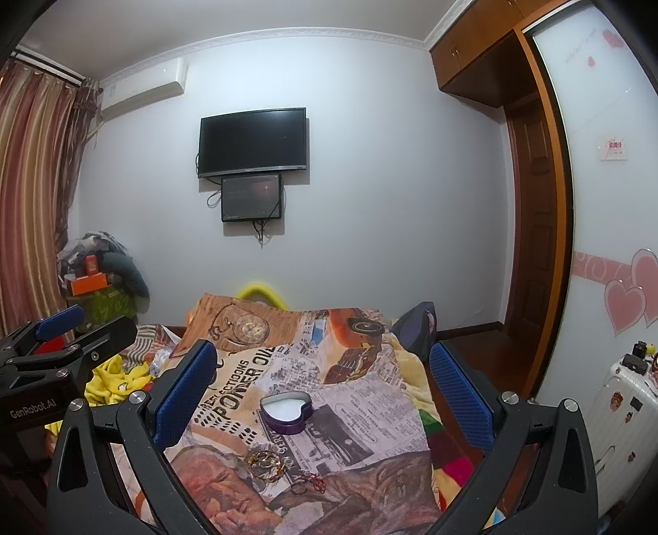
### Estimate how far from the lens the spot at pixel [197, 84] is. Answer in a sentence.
I'd estimate 4.4 feet.

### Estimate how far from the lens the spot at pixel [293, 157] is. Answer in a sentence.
I'd estimate 4.8 feet.

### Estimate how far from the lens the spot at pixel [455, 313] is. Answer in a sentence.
I'd estimate 6.0 feet.

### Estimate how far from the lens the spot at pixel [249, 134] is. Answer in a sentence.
I'd estimate 4.6 feet.

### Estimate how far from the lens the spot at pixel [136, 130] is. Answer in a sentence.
I'd estimate 4.5 feet.

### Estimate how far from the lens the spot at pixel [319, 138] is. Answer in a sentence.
I'd estimate 5.0 feet.

